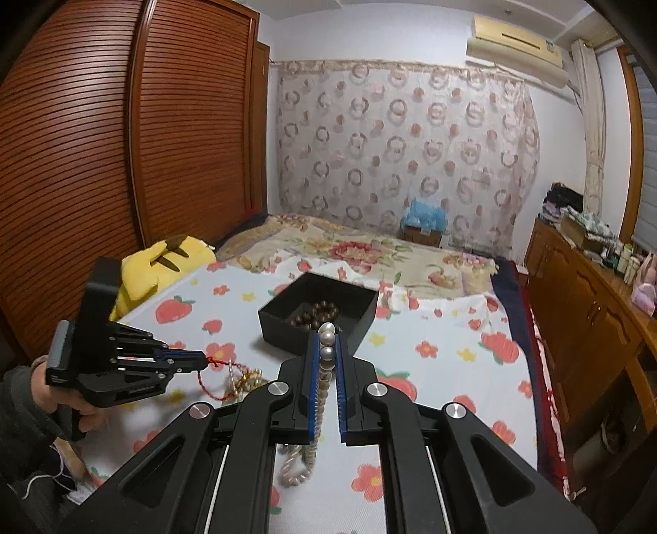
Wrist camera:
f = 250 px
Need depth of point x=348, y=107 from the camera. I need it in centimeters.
Somewhere near 177.8 cm.
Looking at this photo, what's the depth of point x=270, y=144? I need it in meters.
Around 2.153 m.
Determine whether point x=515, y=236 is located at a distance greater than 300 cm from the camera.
No.
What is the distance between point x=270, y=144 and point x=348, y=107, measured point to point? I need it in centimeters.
About 82.5 cm apart.
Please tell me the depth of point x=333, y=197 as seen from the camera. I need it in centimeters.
The camera is 222.0 cm from point x=333, y=197.
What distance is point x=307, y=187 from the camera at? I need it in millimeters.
Its depth is about 2266 mm.
